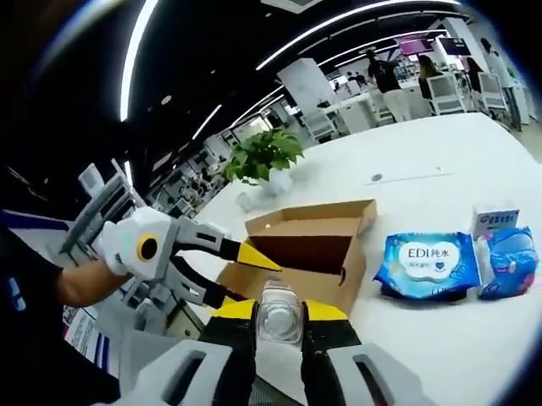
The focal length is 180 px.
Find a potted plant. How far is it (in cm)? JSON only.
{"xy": [260, 160], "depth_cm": 70.6}
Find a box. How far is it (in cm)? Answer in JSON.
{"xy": [311, 240], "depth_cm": 33.6}
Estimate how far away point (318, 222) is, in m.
0.467
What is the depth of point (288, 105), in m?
5.116
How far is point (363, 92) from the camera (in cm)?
377.7
